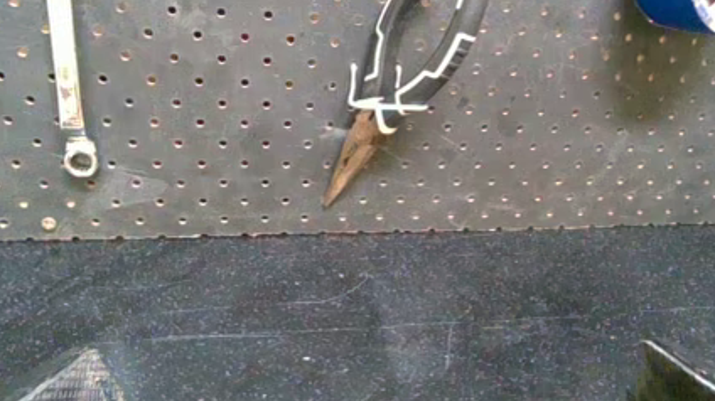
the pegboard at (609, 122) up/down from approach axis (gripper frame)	Down 6.1 cm
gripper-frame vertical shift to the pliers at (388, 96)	Down 2.8 cm
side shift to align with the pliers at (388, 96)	Right 0.3 cm
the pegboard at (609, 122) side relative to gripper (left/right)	Right
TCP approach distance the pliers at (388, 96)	24.0 cm
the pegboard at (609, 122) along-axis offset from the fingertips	29.5 cm
